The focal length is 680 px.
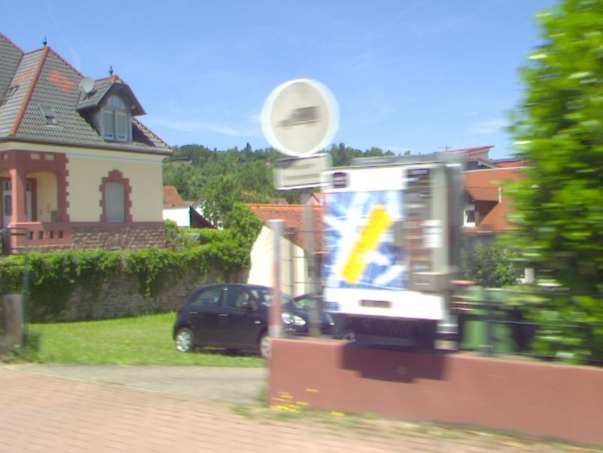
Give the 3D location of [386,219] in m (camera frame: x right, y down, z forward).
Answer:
(0.60, -0.05, 4.73)

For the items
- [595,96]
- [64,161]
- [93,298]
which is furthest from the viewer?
[64,161]

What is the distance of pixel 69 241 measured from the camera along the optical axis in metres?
34.4

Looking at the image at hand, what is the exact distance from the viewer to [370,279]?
4801 millimetres

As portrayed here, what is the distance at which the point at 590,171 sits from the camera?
430 centimetres

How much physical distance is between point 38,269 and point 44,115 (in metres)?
10.3

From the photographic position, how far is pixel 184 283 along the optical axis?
3228cm

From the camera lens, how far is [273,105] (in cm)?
570

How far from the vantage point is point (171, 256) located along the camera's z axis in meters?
31.5

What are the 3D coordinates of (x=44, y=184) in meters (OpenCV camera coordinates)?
(-12.96, -2.03, 35.54)

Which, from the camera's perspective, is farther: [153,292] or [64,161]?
[64,161]

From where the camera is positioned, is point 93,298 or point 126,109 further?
point 126,109

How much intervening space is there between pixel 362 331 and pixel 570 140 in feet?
6.24

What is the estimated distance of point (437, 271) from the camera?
4484mm

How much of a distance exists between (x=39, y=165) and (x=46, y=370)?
91.4 feet

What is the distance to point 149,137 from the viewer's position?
3849 centimetres

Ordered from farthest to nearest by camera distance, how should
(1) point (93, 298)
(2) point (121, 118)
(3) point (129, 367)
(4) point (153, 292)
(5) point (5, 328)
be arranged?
(2) point (121, 118)
(4) point (153, 292)
(1) point (93, 298)
(3) point (129, 367)
(5) point (5, 328)

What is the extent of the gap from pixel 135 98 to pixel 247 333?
25907 mm

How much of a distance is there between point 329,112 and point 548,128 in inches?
69.8

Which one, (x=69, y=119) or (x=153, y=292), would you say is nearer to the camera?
(x=153, y=292)

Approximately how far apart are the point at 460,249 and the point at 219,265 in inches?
1151

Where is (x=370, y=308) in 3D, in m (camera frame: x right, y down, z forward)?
(0.49, 0.56, 4.80)

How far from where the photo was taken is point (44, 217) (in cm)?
3550
